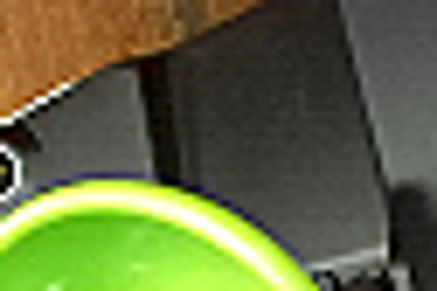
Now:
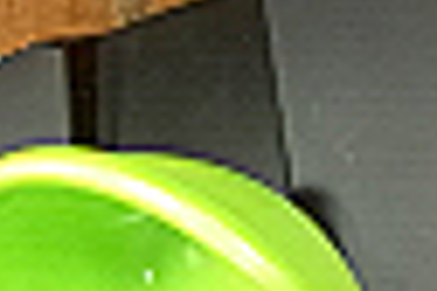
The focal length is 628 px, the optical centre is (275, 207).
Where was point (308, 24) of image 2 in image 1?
[388, 15]
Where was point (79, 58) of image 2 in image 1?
[152, 77]
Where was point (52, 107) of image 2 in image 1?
[130, 129]
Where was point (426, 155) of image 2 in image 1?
out of view
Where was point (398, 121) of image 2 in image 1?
out of view
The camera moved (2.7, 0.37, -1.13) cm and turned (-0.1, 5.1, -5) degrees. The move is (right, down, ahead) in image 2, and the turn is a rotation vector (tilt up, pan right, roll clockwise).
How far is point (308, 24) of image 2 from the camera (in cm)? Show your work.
Same point in image 1: (388, 15)
Lens distortion: small
With the camera's turn undone = (388, 15) rotated by (0.1, -5.1, 5) degrees = (347, 24)
Parallax in x = 347 - 308 = 39 px
Pixels from centre = 347 - 275 = 72 px
Depth = (focal length * move right - pixels from centre * move ahead) / parallax = (628 * 2.7 - 72 * (-1.13)) / 39 = (1695.6 - (-81.36)) / 39 = 1776.96 / 39 = 45.6 cm
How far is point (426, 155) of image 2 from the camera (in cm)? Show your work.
Same point in image 1: out of view, so can't triangulate
Depth ≈ 42.1 cm
